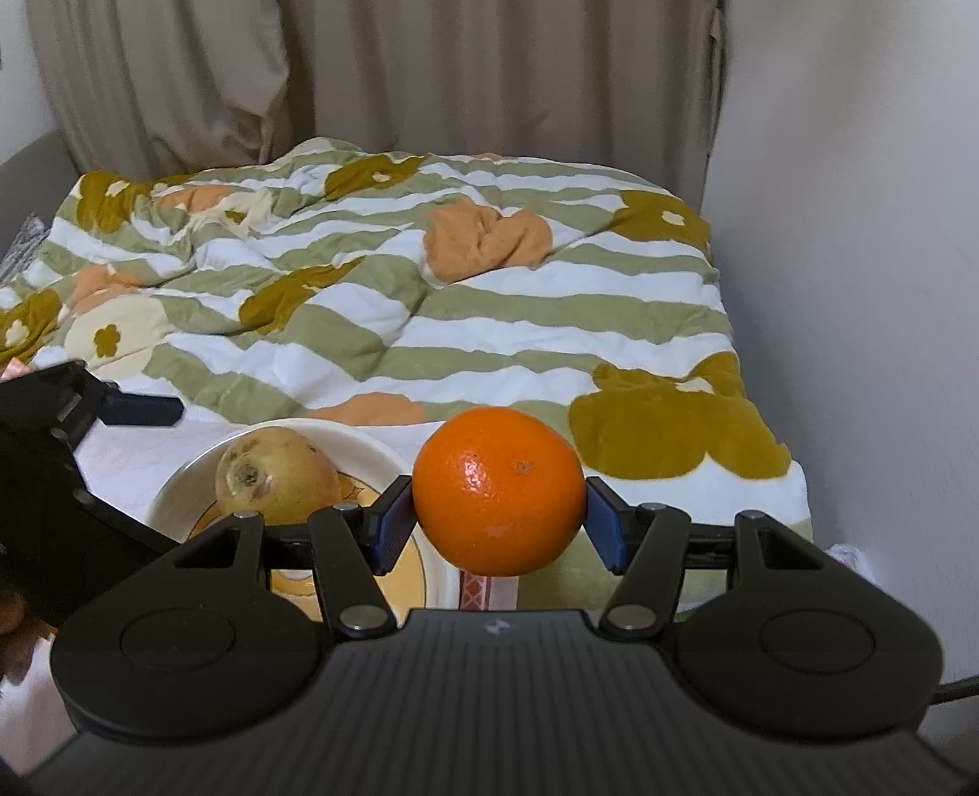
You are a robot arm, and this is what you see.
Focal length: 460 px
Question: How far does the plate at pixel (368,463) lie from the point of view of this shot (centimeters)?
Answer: Roughly 25.5 cm

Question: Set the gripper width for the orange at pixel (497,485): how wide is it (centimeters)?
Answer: Roughly 4.9 cm

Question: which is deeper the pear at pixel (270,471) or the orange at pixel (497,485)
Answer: The pear

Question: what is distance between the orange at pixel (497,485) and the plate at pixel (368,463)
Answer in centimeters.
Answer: Roughly 15.7 cm

